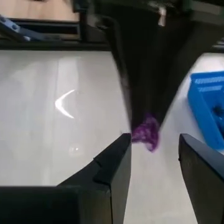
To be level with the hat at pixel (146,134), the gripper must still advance 14 millimetres.
